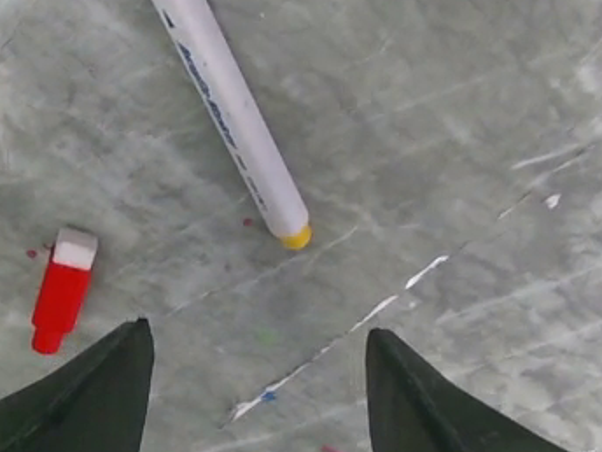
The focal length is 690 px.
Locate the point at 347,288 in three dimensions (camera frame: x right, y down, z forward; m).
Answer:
(0.016, 0.022, 0.241)

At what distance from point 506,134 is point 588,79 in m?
0.03

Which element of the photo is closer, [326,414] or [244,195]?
[244,195]

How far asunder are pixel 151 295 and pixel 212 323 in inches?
0.94

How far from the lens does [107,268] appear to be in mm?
217

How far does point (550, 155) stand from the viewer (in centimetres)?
23.6

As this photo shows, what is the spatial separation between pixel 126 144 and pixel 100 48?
0.092 ft

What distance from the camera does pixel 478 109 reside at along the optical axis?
0.22 meters

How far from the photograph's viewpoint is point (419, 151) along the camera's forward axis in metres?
0.22

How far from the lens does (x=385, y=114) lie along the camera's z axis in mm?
215

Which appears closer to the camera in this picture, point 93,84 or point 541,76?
point 93,84

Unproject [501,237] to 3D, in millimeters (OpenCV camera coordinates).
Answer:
(71, 4, 246)

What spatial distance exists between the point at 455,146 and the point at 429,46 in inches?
1.37

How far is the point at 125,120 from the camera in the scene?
0.20 m

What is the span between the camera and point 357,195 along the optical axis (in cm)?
22.6

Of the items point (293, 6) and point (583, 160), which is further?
point (583, 160)

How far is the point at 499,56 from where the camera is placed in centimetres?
21.5
